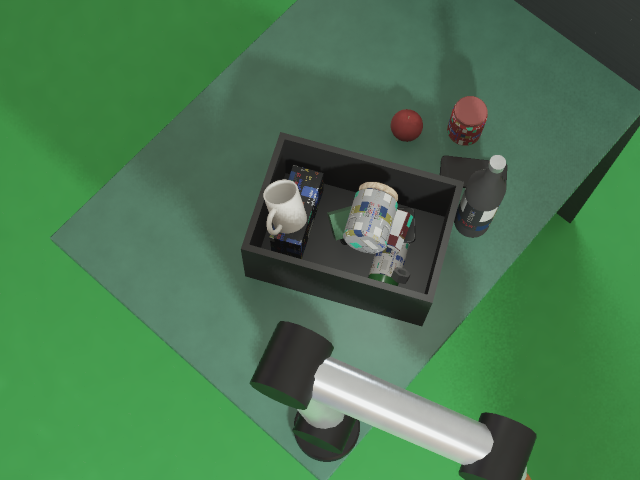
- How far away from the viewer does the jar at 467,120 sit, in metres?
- Its depth is about 2.10 metres.
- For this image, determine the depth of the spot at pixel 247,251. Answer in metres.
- It's 1.92 metres away.
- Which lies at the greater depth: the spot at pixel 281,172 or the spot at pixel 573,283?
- the spot at pixel 573,283
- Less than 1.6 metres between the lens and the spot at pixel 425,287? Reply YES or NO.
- NO
